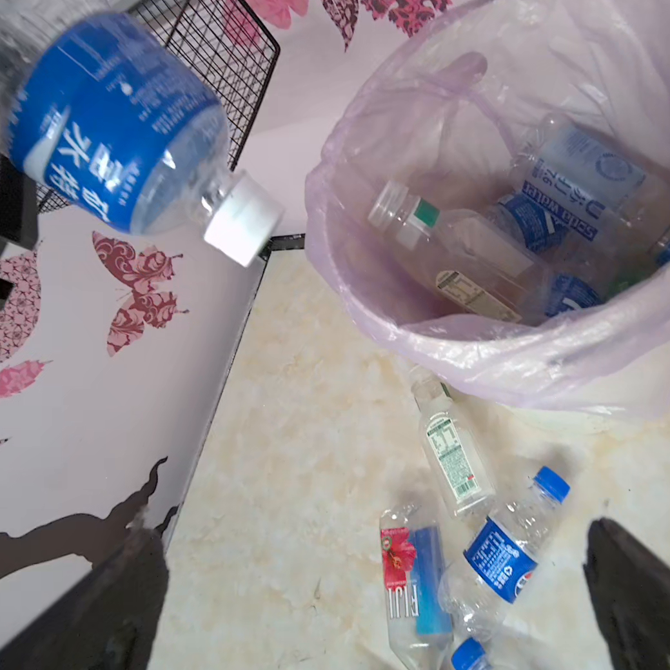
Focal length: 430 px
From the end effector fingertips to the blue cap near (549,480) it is 37.7cm.
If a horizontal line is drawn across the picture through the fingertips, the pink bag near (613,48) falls above it.
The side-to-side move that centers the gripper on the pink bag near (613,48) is 17.7cm right.
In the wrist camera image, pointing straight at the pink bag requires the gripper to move up.
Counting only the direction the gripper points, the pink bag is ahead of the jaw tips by 29.1cm.
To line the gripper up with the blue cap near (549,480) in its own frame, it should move 17.0cm right and 24.3cm down.
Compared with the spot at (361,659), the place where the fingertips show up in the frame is higher.
